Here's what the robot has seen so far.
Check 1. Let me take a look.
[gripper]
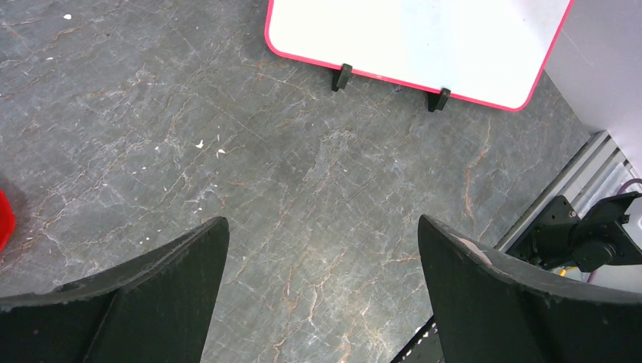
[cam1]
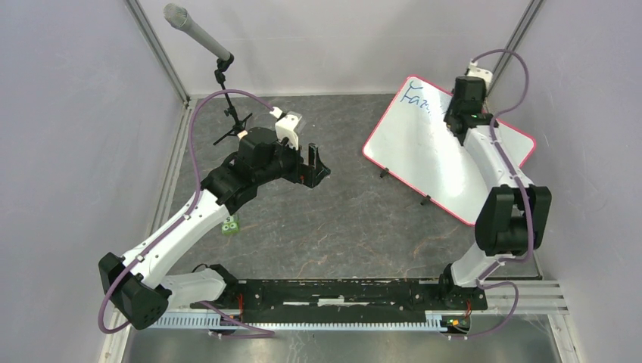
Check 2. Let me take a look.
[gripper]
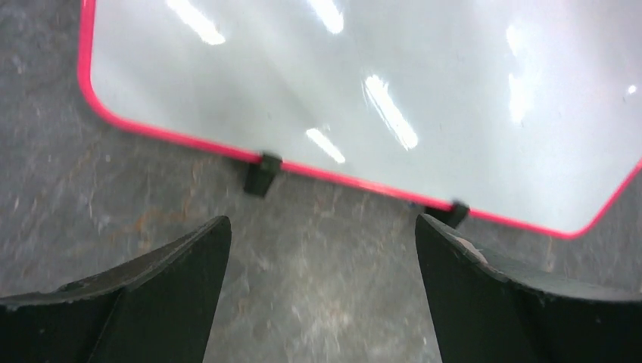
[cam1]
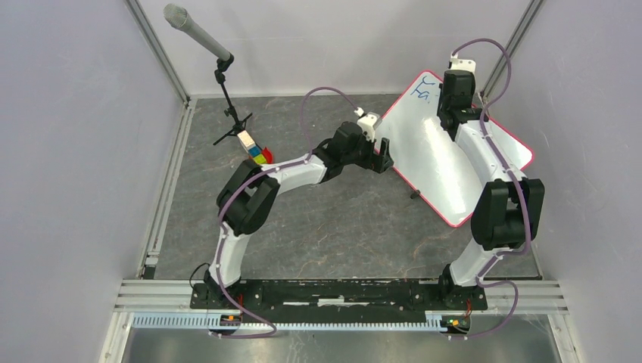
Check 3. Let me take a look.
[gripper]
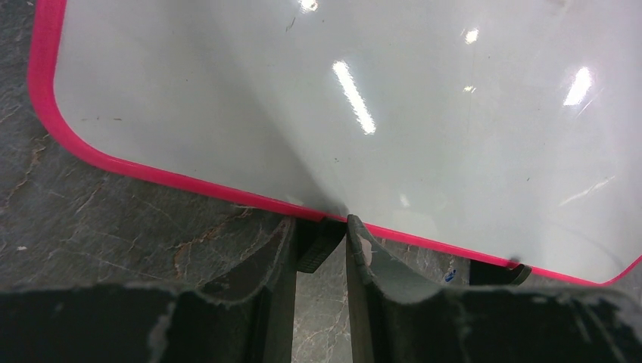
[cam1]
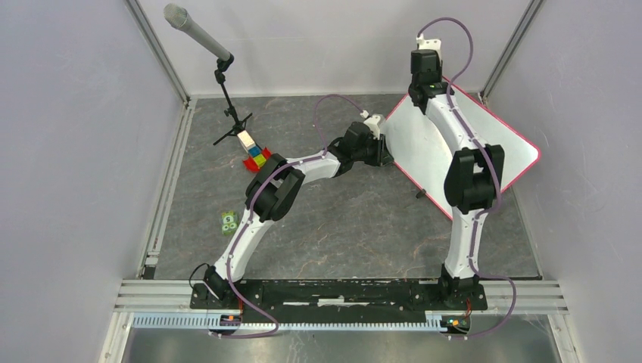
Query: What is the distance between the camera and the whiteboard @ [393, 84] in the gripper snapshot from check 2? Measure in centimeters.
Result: 18.6
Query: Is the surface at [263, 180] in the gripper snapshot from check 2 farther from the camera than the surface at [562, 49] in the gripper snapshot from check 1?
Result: no
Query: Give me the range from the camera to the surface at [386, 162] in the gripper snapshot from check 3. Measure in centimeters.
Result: 16.6
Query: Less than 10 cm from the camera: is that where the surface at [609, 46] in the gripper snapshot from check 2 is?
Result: no
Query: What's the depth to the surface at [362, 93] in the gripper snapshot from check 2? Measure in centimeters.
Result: 18.4
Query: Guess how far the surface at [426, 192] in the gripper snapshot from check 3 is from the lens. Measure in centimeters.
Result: 18.0
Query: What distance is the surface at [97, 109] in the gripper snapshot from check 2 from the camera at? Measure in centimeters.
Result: 17.5
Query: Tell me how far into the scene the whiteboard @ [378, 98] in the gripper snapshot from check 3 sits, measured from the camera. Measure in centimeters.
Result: 15.5
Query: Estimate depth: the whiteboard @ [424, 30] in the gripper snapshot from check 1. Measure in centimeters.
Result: 43.1
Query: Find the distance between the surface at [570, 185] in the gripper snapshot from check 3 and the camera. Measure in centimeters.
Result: 22.0
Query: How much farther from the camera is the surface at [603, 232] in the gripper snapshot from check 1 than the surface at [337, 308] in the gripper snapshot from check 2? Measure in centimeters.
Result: 15.6
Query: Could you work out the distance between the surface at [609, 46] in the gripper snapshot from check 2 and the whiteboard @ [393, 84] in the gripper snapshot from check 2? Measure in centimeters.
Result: 17.7
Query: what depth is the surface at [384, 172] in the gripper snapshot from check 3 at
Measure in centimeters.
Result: 16.7
